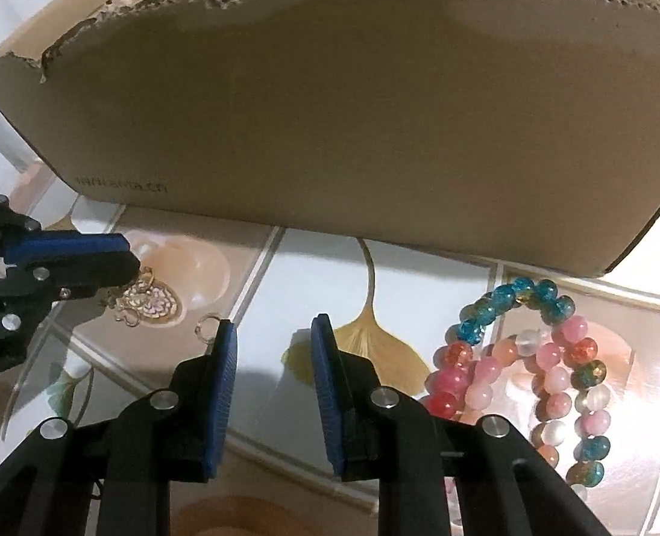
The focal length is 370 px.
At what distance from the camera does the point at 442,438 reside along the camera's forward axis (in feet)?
0.254

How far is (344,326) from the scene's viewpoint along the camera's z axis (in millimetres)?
140

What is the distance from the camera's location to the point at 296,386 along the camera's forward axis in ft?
0.431

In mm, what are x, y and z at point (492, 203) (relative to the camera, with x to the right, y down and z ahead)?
(54, -20, 112)

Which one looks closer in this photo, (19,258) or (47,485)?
(47,485)

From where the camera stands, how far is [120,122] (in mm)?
117

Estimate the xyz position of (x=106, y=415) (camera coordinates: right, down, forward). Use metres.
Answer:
(-0.094, 0.067, 0.131)

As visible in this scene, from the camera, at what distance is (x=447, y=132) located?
0.091 m

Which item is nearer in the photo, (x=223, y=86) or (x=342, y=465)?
(x=342, y=465)

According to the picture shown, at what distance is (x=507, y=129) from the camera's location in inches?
3.31

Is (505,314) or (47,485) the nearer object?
(47,485)

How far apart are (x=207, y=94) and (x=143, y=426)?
0.092 metres

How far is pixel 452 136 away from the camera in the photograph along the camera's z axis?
0.092m

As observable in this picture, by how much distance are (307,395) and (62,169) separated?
0.182 metres

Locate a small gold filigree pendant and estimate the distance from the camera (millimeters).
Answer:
[146,303], 157 millimeters

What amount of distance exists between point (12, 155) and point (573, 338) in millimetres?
1420

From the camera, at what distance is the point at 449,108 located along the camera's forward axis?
0.275 feet

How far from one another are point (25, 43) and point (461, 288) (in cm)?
25.6
